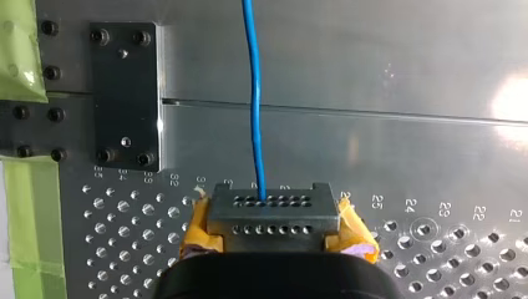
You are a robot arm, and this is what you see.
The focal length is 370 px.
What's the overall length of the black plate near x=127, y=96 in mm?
98 mm.
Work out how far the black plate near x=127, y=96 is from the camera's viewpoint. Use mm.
256 mm.
